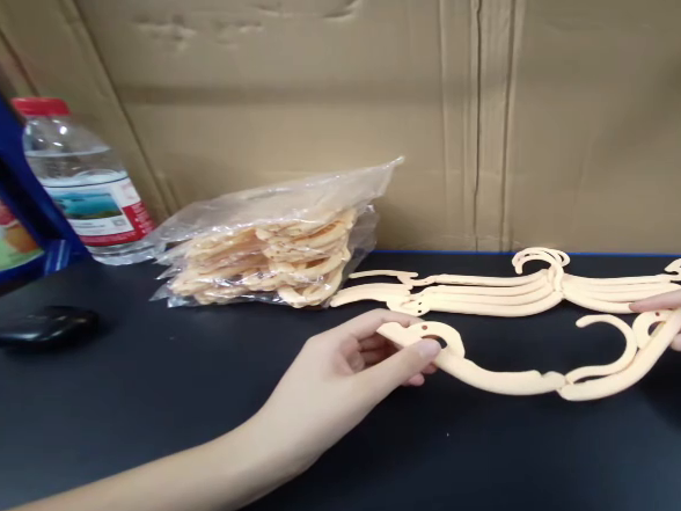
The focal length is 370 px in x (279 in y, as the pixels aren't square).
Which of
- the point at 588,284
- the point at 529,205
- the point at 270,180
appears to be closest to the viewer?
the point at 588,284

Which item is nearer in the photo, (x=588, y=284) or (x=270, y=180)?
(x=588, y=284)

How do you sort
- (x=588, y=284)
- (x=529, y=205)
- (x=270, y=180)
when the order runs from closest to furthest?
(x=588, y=284), (x=529, y=205), (x=270, y=180)

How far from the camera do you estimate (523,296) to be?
0.328 meters

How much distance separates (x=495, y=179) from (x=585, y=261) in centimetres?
17.2

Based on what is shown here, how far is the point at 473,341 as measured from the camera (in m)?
0.316

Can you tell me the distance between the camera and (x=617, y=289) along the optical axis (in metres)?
0.314

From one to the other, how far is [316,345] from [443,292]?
0.538 feet

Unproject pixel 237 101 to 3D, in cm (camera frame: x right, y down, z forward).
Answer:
(-10.5, -22.4, 45.2)

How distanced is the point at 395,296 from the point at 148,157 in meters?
0.375

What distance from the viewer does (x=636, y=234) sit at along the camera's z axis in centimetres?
36.3

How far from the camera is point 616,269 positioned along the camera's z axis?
1.142 feet

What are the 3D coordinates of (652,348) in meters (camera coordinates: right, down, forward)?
(0.207, 0.089, 0.206)

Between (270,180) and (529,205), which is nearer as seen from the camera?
(529,205)

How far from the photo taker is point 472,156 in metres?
0.389

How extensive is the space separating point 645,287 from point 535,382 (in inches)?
8.51

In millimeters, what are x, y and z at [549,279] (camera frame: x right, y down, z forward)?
(210, 37, 342)

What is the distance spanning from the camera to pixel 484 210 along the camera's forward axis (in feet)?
1.385

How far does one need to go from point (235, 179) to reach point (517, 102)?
355mm

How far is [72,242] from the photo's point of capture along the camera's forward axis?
1.889 ft

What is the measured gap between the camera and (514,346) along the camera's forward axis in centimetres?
30.2

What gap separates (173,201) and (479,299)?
1.363ft
